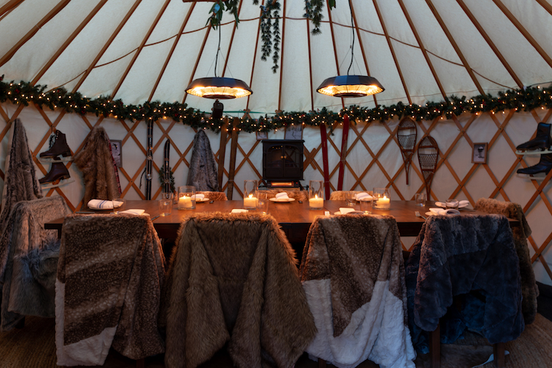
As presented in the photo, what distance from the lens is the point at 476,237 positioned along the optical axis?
165 cm

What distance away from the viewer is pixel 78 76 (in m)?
3.59

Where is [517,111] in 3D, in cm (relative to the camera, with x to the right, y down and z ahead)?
(238, -71, 340)

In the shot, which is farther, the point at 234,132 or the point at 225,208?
the point at 234,132

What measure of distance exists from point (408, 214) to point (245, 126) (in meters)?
2.98

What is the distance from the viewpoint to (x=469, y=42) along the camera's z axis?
3207 mm

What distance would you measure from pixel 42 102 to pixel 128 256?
9.12 ft

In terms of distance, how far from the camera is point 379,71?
3.95 m

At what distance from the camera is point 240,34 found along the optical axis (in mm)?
3730

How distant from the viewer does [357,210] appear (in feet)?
7.25

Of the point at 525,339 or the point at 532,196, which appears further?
the point at 532,196

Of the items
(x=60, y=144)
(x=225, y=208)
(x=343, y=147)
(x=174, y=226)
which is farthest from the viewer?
(x=343, y=147)

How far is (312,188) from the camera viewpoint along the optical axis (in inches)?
91.8

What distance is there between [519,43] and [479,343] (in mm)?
2507

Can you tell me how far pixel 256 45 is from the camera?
12.3 feet

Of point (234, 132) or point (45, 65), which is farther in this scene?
point (234, 132)

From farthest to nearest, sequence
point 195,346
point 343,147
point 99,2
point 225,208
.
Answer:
point 343,147 → point 99,2 → point 225,208 → point 195,346

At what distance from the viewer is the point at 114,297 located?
5.12 feet

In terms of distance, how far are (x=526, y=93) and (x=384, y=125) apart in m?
1.57

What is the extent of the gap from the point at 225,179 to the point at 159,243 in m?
3.11

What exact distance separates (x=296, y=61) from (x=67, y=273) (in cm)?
332

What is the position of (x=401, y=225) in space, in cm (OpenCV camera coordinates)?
(68, 22, 186)

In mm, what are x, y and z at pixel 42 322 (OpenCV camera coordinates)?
(-1492, 891, 2207)
